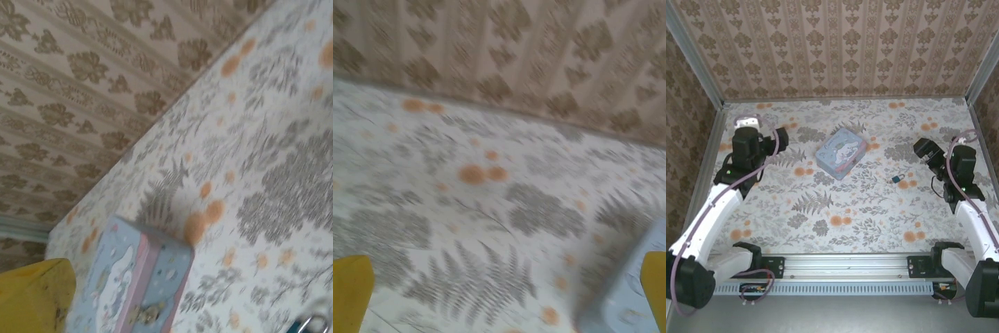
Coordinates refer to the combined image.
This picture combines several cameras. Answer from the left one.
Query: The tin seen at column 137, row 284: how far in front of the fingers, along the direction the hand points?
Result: Roughly 5.9 in ahead of the tips.
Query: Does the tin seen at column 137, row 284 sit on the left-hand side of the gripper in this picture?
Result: yes
